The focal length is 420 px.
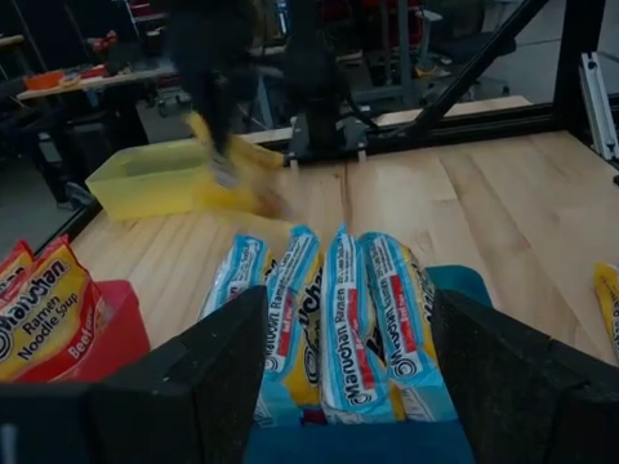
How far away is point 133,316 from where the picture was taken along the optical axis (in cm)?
36.3

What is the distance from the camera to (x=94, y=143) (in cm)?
282.1

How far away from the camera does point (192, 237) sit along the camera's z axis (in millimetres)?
544

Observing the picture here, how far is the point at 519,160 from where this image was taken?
565 millimetres

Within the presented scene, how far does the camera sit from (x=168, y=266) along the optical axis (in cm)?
49.8

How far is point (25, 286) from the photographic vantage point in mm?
309

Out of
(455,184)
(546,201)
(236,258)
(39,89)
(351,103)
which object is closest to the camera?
(236,258)

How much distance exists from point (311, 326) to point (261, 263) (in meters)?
0.062

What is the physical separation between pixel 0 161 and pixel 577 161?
15.809 feet

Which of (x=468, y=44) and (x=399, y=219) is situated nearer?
(x=399, y=219)

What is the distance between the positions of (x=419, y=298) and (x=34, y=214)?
3.346 meters

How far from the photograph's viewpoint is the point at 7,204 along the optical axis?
10.367 feet

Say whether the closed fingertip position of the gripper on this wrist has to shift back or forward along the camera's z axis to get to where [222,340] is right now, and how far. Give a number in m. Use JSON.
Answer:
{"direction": "back", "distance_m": 0.035}

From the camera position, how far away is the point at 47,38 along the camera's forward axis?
3773 mm

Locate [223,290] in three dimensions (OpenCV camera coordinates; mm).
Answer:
(-55, 38, 271)

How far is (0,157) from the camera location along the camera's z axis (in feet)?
12.661

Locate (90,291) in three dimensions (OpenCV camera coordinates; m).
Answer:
(-0.187, 0.051, 0.359)

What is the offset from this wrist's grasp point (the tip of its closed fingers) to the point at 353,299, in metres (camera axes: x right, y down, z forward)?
(0.013, 0.019, 0.130)

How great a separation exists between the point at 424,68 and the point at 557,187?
3252mm

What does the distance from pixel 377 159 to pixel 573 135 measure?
287 millimetres

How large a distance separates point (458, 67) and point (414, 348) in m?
3.515

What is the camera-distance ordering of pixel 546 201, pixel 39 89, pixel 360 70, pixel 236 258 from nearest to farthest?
pixel 236 258 → pixel 546 201 → pixel 39 89 → pixel 360 70

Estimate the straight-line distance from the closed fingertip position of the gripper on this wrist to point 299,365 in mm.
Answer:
117

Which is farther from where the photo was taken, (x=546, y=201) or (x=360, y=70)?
(x=360, y=70)

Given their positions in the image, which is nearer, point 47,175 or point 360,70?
point 47,175

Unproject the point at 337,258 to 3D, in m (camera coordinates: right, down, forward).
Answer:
(0.018, 0.017, 0.273)

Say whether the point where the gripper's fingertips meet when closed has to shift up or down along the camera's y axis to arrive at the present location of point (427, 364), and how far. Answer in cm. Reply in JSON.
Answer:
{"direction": "down", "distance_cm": 4.0}
